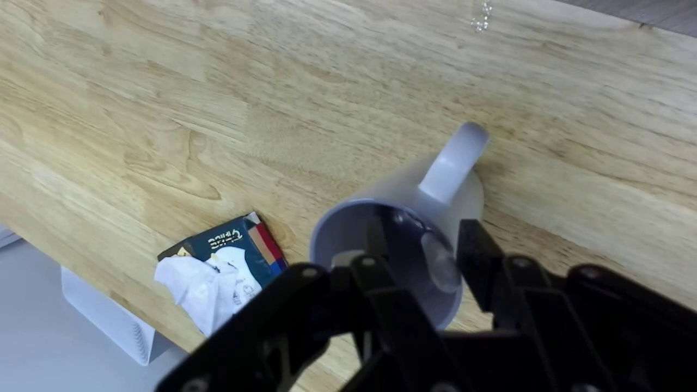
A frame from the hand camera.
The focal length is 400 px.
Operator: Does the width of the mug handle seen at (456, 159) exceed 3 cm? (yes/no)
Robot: no
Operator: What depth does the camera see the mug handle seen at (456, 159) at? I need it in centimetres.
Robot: 19.7 cm
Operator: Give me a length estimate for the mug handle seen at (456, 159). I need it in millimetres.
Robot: 43 mm
